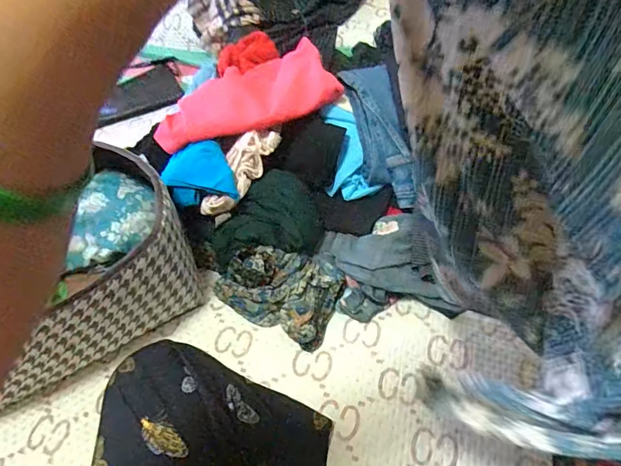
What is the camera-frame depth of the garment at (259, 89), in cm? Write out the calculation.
Opposite edges: (155, 141), (330, 72)
Physical size across the view ≈ 32.5 cm
Size in the image = √((330 - 155)² + (141 - 72)²) = 188 px
Focal length ≈ 430 px
Distance from the camera = focal length · physical size / size in the image = 430 · 32.5 / 188 = 74.3 cm
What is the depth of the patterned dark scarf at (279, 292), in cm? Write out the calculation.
Opposite edges: (229, 261), (332, 314)
Physical size across the view ≈ 17.9 cm
Size in the image = √((332 - 229)² + (314 - 261)²) = 116 px
Distance from the camera = focal length · physical size / size in the image = 430 · 17.9 / 116 = 66.4 cm
